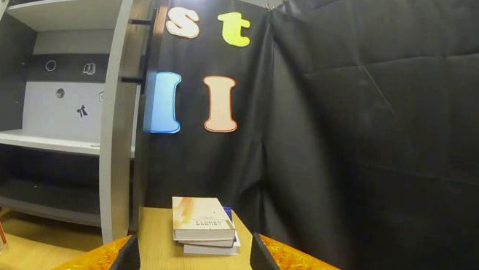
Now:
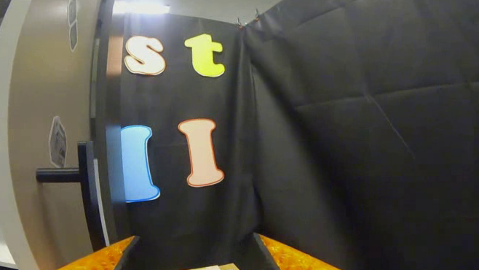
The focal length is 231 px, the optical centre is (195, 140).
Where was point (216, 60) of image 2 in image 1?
[243, 34]
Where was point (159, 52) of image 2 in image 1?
[195, 21]
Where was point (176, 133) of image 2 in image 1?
[201, 85]
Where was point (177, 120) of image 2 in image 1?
[203, 75]
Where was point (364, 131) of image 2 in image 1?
[355, 94]
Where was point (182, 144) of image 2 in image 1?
[204, 93]
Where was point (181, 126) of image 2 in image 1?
[206, 80]
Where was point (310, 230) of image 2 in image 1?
[305, 183]
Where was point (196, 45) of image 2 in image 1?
[227, 20]
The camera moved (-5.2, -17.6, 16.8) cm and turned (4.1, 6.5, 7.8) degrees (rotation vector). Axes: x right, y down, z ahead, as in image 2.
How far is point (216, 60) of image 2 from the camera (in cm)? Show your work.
Match in image 1: (243, 34)
Lens distortion: too large to triangulate
Depth ≈ 106.1 cm
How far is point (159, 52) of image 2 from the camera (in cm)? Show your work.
Match in image 1: (195, 21)
Lens distortion: too large to triangulate
Depth ≈ 93.4 cm
